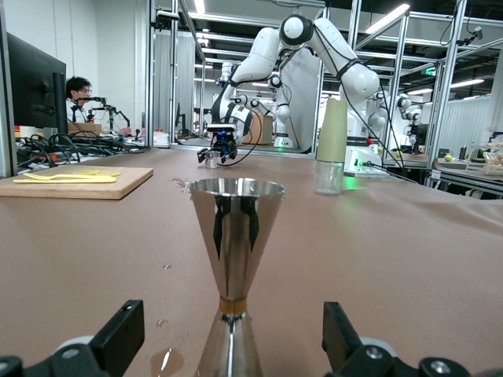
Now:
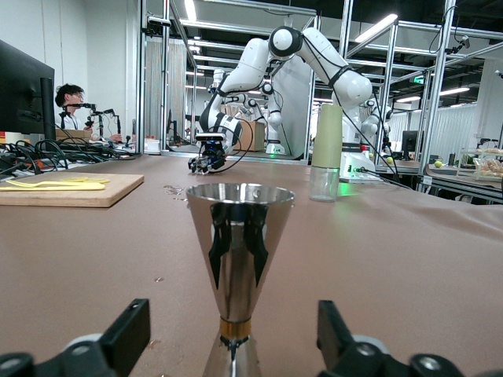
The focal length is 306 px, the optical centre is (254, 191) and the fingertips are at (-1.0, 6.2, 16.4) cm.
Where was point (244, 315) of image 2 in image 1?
[240, 294]
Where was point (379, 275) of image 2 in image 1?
[378, 267]
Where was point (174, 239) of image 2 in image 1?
[182, 230]
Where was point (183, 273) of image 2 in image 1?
[189, 261]
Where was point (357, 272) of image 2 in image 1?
[358, 264]
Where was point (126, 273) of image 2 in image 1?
[136, 261]
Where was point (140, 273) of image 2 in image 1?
[149, 261]
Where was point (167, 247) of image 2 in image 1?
[175, 237]
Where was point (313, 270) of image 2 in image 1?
[315, 261]
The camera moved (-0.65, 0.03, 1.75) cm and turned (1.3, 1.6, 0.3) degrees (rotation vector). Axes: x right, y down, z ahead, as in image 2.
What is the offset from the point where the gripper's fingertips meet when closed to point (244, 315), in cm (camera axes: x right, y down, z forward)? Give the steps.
In image 1: (240, 294)
Lens distortion: small
With the camera's turn undone = (240, 294) rotated by (-1.3, -1.6, -0.3) degrees = (232, 302)
Disparity in y = 302 - 315 = -13 px
Pixels from centre = 302 - 191 = 111 px
Depth = (focal length · move down - pixels from centre · move ahead) / disparity = (306 · 0.03 - 111 · 1.75) / (-13) = (9.18 - 194.25) / (-13) = -185.07 / (-13) = 14.2 cm
Right of the camera = (x - centre x) · depth / focal length = (244 - 254) · 14.2 / 306 = -0.5 cm
Down from the camera = (y - centre y) · depth / focal length = (315 - 191) · 14.2 / 306 = 5.8 cm
Offset = (right, down, depth) - fingertips = (-0.5, 5.8, 14.2) - (-1.0, 6.2, 16.4) = (0.5, -0.4, -2.2) cm
Between the fingers? yes
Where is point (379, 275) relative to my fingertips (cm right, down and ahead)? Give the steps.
In image 1: (378, 267)
Lens distortion: small, but there's too little parallax to triangulate reliably
Depth ≈ 33.5 cm
Right of the camera = (x - centre x) · depth / focal length = (379 - 254) · 33.5 / 306 = 13.7 cm
Down from the camera = (y - centre y) · depth / focal length = (275 - 191) · 33.5 / 306 = 9.2 cm
Offset = (right, down, depth) - fingertips = (13.7, 9.2, 33.5) - (-1.0, 6.2, 16.4) = (14.7, 3.0, 17.1) cm
Between the fingers? no
